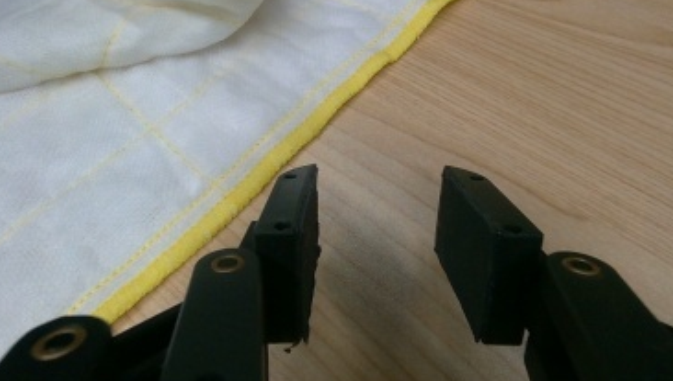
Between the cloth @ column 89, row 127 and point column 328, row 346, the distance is 11.6 centimetres.
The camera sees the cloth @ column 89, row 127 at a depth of 14.6 centimetres.
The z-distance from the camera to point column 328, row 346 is 10.7 centimetres.
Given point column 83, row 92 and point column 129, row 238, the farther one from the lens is point column 83, row 92.
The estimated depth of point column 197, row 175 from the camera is 13.4 centimetres.
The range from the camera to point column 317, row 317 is 11.1 centimetres.
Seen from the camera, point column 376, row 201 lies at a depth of 12.6 centimetres.
